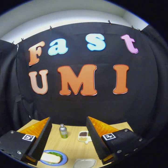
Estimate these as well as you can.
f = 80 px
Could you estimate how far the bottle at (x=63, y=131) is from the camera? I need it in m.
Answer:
It's about 0.448 metres away.
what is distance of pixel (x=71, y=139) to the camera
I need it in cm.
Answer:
It's roughly 47.7 centimetres from the lens.
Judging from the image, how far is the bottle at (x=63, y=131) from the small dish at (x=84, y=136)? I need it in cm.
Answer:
Estimated: 20.2 centimetres.
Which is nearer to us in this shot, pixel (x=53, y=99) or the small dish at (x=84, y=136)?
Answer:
That would be the small dish at (x=84, y=136).
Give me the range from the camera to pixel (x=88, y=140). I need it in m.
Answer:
It's 0.454 metres away.
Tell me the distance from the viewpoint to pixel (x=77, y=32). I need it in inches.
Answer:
About 25.2 inches from the camera.
